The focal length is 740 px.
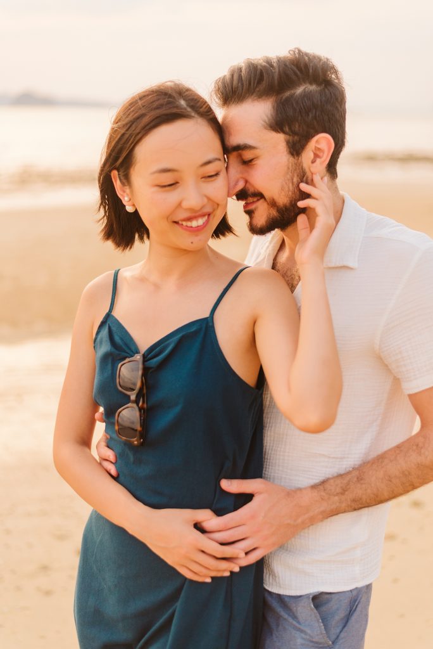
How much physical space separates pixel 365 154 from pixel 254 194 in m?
35.2

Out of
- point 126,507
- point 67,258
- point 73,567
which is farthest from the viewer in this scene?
point 67,258

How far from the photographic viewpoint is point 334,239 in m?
2.24

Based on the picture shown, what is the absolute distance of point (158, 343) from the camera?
2.13 meters

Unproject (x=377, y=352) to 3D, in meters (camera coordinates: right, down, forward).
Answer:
(0.47, 0.08, 2.19)

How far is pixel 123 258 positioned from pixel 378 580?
31.4 ft

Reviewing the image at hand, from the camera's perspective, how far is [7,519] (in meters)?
4.83

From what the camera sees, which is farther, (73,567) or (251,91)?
(73,567)

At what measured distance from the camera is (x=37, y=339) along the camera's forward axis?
9.50 metres

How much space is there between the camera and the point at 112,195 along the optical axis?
246 cm

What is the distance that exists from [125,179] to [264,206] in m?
0.46

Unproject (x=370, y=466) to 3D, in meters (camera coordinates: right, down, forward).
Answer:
(0.46, 0.43, 2.23)

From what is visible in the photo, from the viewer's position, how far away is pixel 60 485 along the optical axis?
5.27 m

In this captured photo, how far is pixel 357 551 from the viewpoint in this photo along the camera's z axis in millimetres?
2266

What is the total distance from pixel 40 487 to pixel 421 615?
270 centimetres

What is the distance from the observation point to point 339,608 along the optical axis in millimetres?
2244

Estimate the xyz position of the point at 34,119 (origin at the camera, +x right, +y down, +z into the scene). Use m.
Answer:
(-16.34, -18.38, 66.81)

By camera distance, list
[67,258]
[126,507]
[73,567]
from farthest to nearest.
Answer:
[67,258] → [73,567] → [126,507]

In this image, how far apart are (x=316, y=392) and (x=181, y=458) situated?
43cm

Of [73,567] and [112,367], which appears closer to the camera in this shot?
[112,367]

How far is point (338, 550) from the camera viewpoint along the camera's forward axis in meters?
2.24

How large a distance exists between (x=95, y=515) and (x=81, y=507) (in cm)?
273

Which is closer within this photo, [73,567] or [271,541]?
[271,541]
